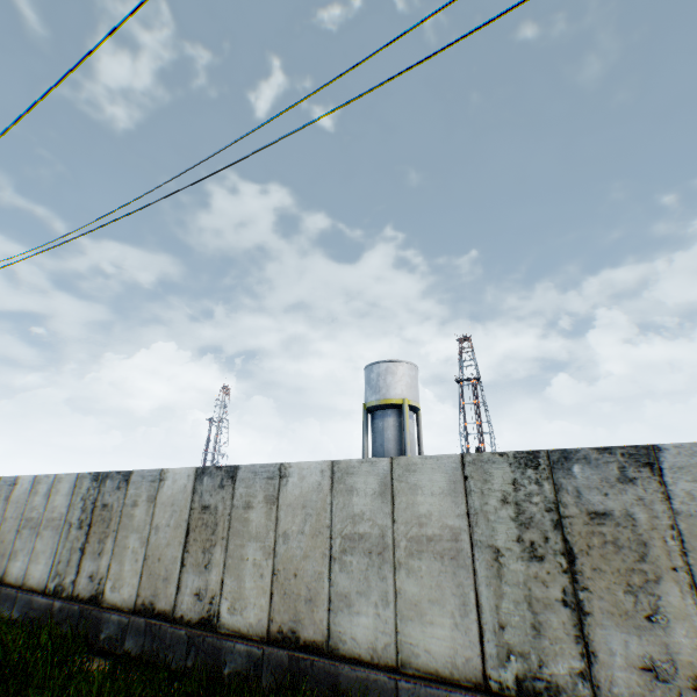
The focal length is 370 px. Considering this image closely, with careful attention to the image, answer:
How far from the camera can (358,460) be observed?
22.3 feet

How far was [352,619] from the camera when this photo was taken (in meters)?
5.92

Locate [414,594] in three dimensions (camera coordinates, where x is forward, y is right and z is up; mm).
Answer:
(5607, 993, -3703)

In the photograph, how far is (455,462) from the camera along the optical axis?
594 cm

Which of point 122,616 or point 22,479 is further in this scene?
point 22,479

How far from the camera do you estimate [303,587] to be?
6.49 m

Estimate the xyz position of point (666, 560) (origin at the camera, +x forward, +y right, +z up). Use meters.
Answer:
(4.39, 3.79, -2.54)

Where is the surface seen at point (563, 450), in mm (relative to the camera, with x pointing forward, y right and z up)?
(5273, 3088, -1474)

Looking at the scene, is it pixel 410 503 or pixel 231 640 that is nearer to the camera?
pixel 410 503

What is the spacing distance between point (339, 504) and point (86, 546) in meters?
7.52

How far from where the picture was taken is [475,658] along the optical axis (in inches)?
196

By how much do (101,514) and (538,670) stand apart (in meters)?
10.2

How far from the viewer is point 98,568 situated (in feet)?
30.2

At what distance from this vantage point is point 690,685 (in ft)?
13.1

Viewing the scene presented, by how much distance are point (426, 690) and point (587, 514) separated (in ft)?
10.6

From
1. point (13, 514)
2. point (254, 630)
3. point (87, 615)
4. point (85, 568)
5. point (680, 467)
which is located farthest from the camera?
point (13, 514)

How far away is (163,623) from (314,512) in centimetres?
408

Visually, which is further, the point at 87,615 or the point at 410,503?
the point at 87,615

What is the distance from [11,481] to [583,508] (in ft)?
54.4

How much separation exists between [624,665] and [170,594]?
25.9ft

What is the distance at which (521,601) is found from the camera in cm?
495

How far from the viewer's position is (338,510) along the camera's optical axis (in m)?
6.65

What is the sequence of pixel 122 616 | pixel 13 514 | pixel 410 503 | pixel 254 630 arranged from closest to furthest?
pixel 410 503 < pixel 254 630 < pixel 122 616 < pixel 13 514
